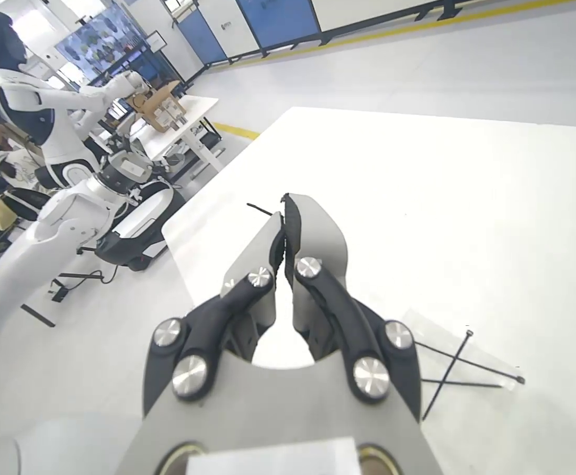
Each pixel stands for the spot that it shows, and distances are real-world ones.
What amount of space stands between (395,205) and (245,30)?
13.628 feet

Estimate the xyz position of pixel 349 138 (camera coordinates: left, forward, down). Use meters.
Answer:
(-0.143, 0.514, -0.226)

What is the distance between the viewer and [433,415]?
242 millimetres

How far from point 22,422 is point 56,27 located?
17.460 feet

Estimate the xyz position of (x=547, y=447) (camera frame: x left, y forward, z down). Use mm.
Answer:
(-207, 200, 166)

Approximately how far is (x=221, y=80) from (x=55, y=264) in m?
4.216

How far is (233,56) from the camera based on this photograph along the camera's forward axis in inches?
148.74

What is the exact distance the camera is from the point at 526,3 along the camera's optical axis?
131.8 centimetres

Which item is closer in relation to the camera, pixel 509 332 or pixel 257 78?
pixel 509 332

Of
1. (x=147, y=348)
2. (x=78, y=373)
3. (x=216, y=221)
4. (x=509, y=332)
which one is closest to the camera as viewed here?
(x=509, y=332)

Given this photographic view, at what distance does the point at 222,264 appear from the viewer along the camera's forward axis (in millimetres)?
495

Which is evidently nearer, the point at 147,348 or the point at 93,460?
the point at 93,460

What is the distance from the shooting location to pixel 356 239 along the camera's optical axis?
38.0cm

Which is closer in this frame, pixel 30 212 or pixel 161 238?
pixel 161 238

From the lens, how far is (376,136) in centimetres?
47.8

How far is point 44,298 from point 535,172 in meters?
3.792

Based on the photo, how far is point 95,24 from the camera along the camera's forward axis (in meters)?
3.484

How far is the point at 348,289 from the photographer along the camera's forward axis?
13.56 inches

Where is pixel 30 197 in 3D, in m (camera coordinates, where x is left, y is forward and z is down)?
(2.367, 2.105, -0.378)

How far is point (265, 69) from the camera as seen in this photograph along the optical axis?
2.945 meters

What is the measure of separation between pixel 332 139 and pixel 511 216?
14.52 inches

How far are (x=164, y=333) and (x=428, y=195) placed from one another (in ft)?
1.287

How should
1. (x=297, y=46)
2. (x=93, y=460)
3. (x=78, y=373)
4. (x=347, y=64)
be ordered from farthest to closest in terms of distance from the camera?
1. (x=297, y=46)
2. (x=347, y=64)
3. (x=78, y=373)
4. (x=93, y=460)
